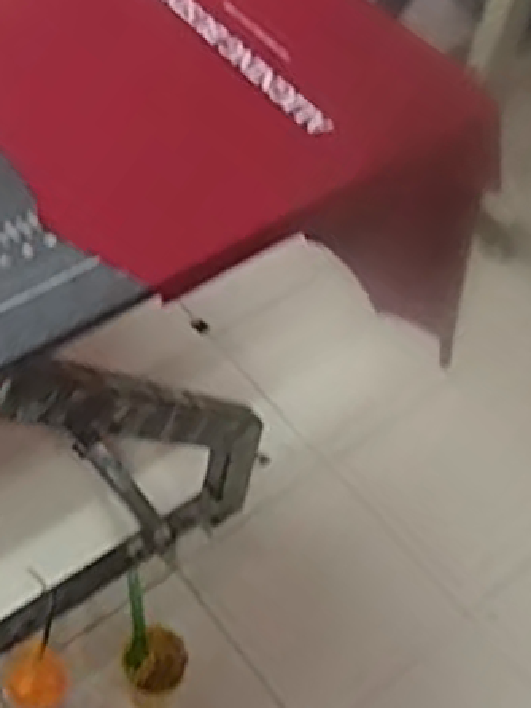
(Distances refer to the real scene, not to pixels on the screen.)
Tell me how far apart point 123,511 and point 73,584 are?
0.138 m

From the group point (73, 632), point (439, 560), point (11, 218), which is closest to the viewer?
point (11, 218)

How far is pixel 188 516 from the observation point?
1465 millimetres

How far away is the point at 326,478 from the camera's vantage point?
5.307ft

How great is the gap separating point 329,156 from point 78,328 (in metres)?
0.341

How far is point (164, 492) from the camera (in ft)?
5.132

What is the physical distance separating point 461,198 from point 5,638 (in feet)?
2.633

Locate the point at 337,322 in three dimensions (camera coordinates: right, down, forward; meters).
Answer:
(0.119, -0.054, 1.729)

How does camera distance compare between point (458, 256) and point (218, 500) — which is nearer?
point (458, 256)

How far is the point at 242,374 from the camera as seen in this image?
1702 millimetres

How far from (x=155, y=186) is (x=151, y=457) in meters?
0.673

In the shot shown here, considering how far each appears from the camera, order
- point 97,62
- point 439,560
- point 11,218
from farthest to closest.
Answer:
point 439,560 → point 97,62 → point 11,218

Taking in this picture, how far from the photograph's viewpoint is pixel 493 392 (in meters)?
1.731

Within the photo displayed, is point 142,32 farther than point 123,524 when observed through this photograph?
No

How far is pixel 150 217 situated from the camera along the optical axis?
99.1 cm

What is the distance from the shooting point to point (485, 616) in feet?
4.946

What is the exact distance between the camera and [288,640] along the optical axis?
1451 mm

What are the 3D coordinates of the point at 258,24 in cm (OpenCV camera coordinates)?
(-0.6, -31.4, 96.6)

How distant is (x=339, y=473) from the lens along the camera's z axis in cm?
162.6

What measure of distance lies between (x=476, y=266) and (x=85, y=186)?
1.014m

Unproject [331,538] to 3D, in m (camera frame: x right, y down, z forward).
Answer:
(0.095, 0.270, 1.560)

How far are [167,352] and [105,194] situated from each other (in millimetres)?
744

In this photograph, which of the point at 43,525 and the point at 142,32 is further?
the point at 43,525
